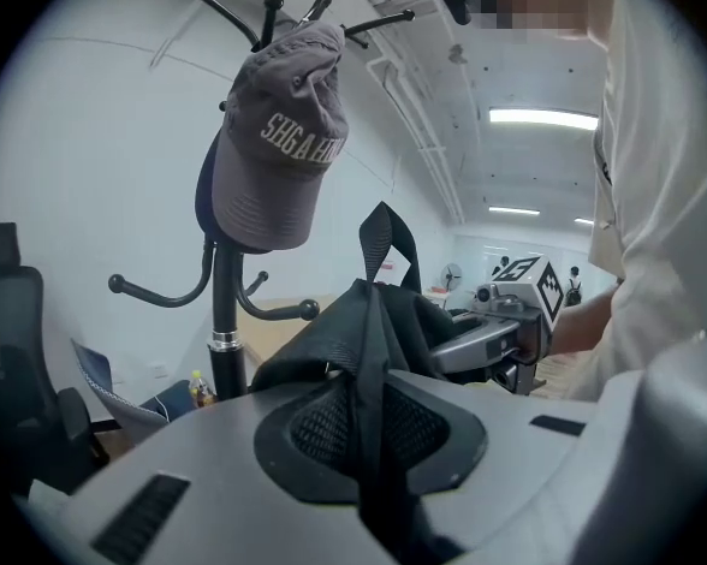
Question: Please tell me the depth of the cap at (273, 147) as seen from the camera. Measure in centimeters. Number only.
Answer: 11.8

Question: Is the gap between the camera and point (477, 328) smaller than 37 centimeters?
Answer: yes

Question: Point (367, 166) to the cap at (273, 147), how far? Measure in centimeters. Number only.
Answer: 209.1

